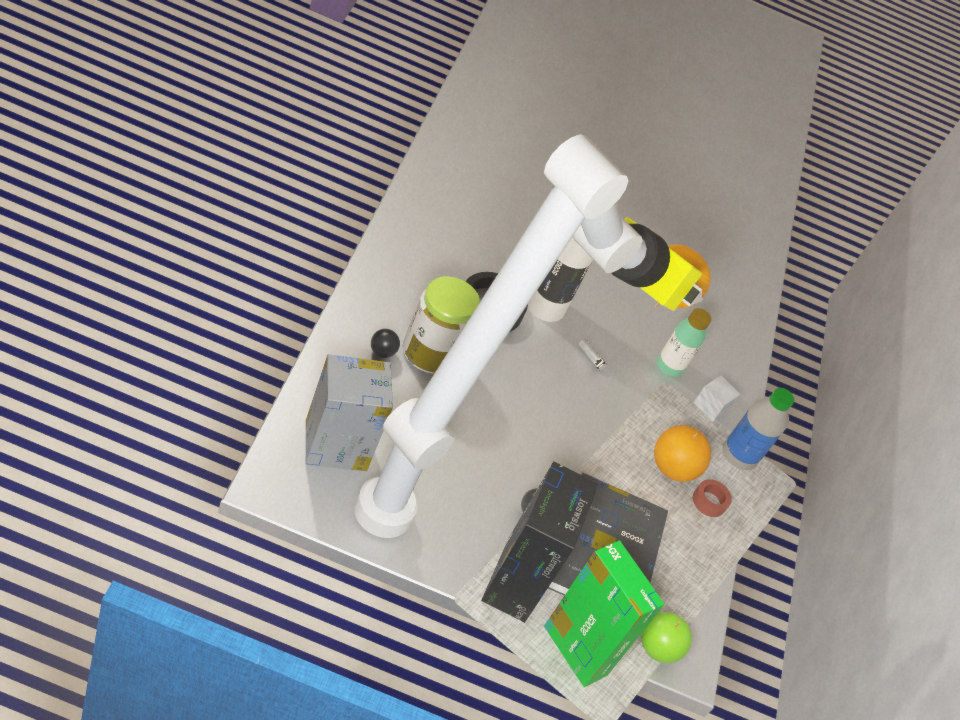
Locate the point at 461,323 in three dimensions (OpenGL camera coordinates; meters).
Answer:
(-0.024, 0.048, -1.721)

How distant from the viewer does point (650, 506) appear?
5.701ft

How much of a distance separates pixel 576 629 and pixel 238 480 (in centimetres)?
44.1

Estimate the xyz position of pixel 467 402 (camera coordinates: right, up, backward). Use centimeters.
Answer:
(-1.7, -5.7, -178.2)

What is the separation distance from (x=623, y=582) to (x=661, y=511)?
0.998 feet

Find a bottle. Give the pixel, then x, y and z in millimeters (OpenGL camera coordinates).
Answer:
(684,343), at (291, 23, -1881)

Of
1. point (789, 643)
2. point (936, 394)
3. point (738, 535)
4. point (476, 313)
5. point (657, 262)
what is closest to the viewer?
point (476, 313)

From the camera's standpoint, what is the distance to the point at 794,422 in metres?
2.856

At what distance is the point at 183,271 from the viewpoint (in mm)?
2612

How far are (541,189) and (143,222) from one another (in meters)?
0.951

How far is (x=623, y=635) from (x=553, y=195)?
1.649ft

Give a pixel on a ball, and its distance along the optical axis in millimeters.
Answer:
(385, 343), 1758 millimeters

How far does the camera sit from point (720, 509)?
1.768m

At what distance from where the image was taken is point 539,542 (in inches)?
58.08

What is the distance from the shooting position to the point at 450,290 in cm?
173.7

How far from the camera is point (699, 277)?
159.2 cm

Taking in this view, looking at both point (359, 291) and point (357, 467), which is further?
point (359, 291)

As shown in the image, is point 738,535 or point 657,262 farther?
point 738,535

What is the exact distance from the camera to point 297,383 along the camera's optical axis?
171.6cm
